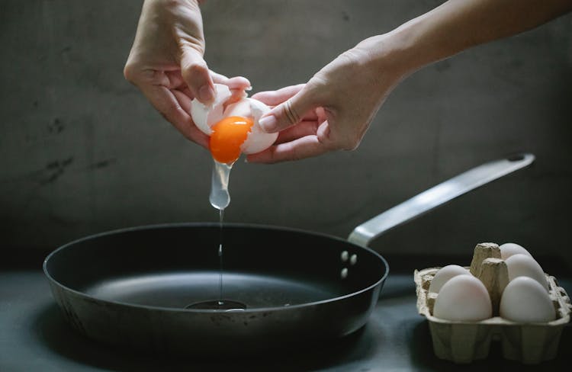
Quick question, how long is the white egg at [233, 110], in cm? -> approx. 7.0 cm
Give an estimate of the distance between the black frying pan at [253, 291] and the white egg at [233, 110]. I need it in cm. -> approx. 14.7 cm
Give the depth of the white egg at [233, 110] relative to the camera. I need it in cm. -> approx. 80.5 cm
